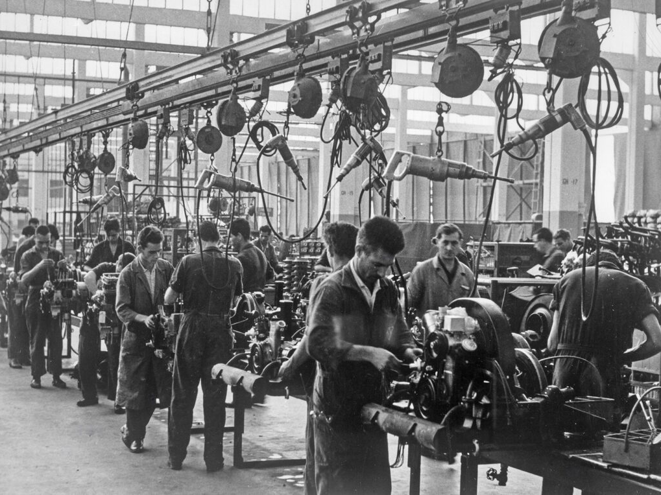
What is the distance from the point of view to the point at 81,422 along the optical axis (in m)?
6.96

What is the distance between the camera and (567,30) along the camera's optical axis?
9.79ft

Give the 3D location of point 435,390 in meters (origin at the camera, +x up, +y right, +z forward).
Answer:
(-0.52, 0.38, 2.95)

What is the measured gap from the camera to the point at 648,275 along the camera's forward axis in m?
6.22

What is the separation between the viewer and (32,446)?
6.17m

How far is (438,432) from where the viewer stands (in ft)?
8.87

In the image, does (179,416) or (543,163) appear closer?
(179,416)

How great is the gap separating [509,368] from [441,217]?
2345cm

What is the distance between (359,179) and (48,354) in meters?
11.1

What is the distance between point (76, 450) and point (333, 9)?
3.86 m

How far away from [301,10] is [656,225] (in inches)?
317

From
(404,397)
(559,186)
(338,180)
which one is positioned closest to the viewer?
(404,397)

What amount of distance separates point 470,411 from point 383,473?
563 mm

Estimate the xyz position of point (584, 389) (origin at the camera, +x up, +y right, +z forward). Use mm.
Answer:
(-716, 1279, 4109)

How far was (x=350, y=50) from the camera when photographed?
4.09 meters

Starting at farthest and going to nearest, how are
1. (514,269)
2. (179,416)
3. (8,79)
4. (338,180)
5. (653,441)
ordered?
(8,79), (514,269), (179,416), (338,180), (653,441)

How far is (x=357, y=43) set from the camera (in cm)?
397

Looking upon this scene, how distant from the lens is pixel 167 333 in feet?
18.9

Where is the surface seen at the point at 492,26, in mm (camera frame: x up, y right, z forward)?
(902, 658, 3328)

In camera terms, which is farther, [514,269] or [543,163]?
[543,163]

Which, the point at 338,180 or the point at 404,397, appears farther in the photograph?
the point at 338,180

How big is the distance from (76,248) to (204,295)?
4.82m

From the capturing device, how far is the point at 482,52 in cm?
1570
